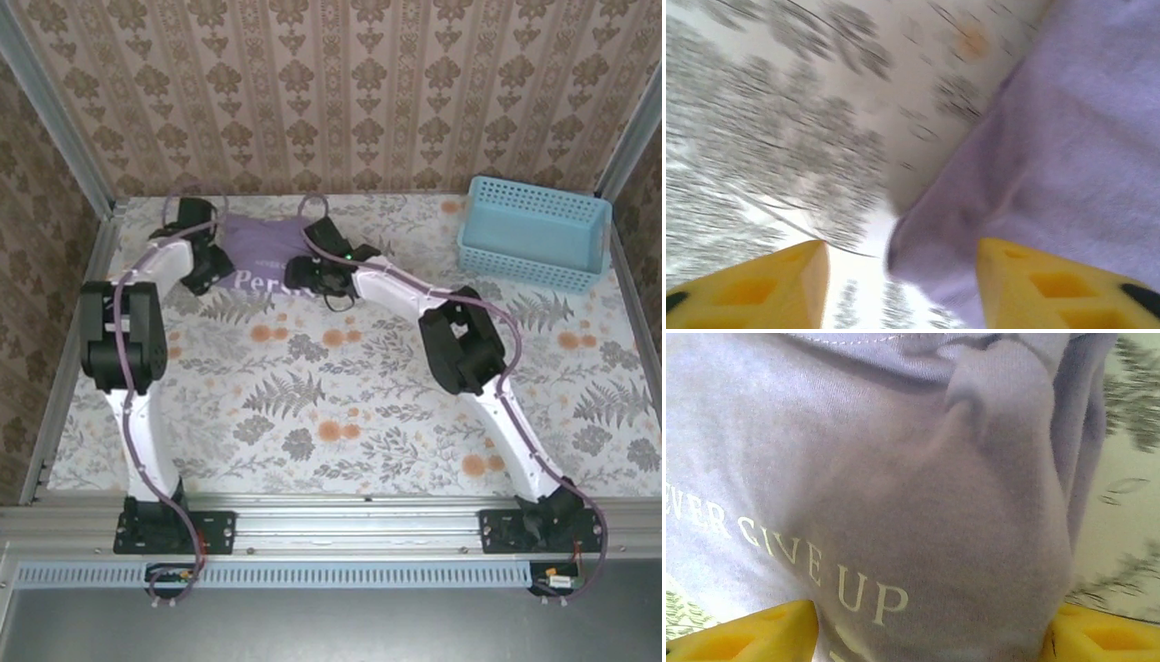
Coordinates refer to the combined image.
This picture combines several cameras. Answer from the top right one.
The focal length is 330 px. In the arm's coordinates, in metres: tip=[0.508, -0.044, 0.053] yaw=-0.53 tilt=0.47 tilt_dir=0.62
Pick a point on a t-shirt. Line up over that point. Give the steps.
T-shirt: pixel (1060, 142)
Spot straight below the gripper: (885, 222)
Error right in the image ≈ 0.068 m
Error up in the image ≈ 0.029 m
Image right, in the arm's axes = (cos(yaw), sin(yaw)) = (cos(-0.53), sin(-0.53)) = (0.863, -0.506)
Image up, in the arm's axes = (-sin(yaw), cos(yaw)) = (0.506, 0.863)
Move = error right × image right + error up × image up = 0.068 × (0.863, -0.506) + 0.029 × (0.506, 0.863) = (0.073, -0.009) m
New position = tip + move = (0.508, -0.044) + (0.073, -0.009) = (0.581, -0.053) m
Length of the move = √(0.073² + (-0.009)²) = 0.074 m
Lined up already (within 0.02 m)? 0.074 ≥ 0.02, so no
